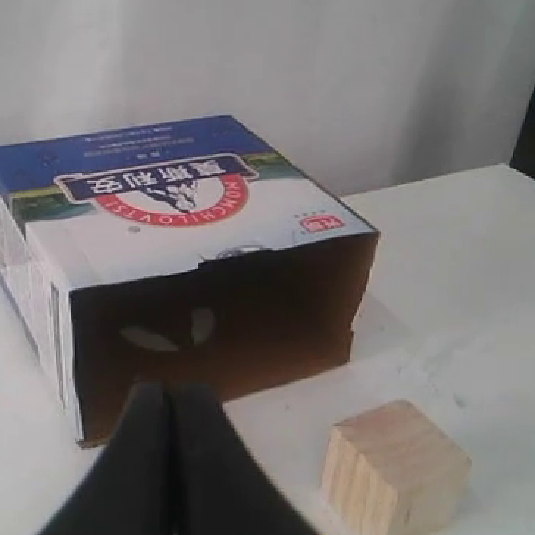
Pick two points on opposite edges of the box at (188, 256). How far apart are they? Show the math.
Actual span: about 25.6 cm
Endpoints: (147, 126), (233, 398)
Span in pixels = sqrt((233 - 147)^2 + (398 - 126)^2) = 285 px
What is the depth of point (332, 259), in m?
0.539
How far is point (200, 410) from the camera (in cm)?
10.3
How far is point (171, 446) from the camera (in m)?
0.093
